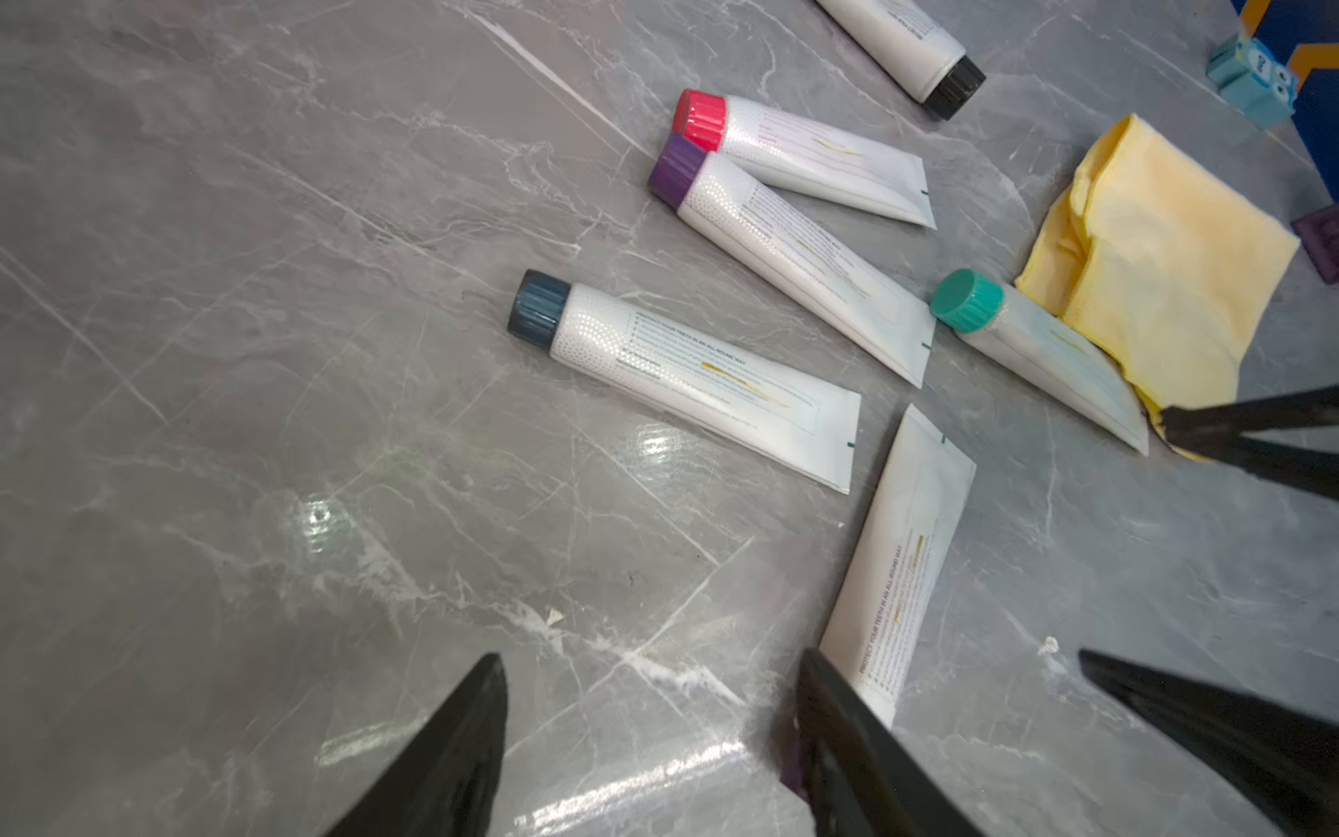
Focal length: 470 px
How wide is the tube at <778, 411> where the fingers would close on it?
3.5 cm.
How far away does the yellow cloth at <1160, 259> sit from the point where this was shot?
31.0 cm.
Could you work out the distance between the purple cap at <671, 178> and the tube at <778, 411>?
11.0 cm.
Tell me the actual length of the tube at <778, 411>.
16.7 cm.
